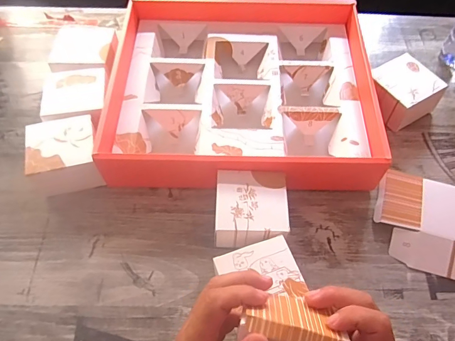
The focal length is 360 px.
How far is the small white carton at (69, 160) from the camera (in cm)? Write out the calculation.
Endpoints: (24, 161), (93, 148)
Real size ≈ 9.6 cm
Apparent size = √((93 - 24)² + (161 - 148)²) = 70 px
Distance from the camera = focal length × real size / apparent size = 360 × 9.6 / 70 = 49.4 cm
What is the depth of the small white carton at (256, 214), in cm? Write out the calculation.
Endpoints: (244, 171), (244, 246)
Real size ≈ 9.6 cm
Apparent size = 246 - 171 = 75 px
Distance from the camera = focal length × real size / apparent size = 360 × 9.6 / 75 = 46.1 cm
